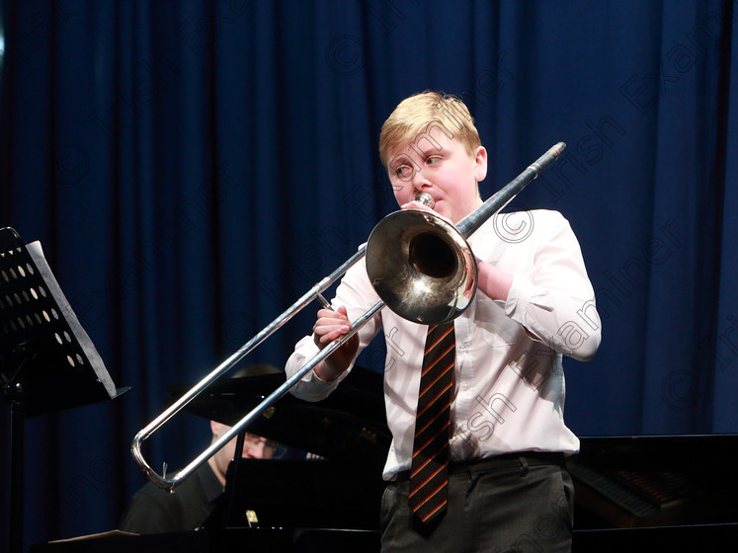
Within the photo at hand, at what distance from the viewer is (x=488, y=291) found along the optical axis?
333cm

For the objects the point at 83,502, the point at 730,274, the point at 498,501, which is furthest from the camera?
the point at 83,502

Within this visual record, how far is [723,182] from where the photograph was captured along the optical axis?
22.9 ft

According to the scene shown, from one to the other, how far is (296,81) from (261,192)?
0.59 meters

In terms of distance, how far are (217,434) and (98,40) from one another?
2354 millimetres

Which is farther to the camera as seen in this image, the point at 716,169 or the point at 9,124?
the point at 9,124

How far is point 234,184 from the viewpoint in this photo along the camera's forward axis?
798 cm

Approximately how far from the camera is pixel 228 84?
26.3ft

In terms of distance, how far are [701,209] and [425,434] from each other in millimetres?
3981

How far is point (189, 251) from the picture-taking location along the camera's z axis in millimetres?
7953

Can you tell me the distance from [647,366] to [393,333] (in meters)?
3.40

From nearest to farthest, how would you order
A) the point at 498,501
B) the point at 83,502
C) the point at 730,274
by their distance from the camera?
the point at 498,501
the point at 730,274
the point at 83,502

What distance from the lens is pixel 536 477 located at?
325cm

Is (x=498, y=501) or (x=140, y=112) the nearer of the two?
(x=498, y=501)

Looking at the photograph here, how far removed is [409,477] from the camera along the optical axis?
3460 millimetres

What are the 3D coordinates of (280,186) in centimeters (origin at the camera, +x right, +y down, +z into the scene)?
(-42, -43, 794)

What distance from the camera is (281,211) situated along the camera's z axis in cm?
791

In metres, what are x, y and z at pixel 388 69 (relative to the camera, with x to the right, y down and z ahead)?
(0.09, -0.95, 7.72)

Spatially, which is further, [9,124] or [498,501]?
[9,124]

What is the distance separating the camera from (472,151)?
13.2ft

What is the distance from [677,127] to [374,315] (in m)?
3.53

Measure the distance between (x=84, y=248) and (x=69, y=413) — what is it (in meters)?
0.80

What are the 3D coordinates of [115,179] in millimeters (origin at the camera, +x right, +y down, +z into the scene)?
(-1241, -476, 8230)
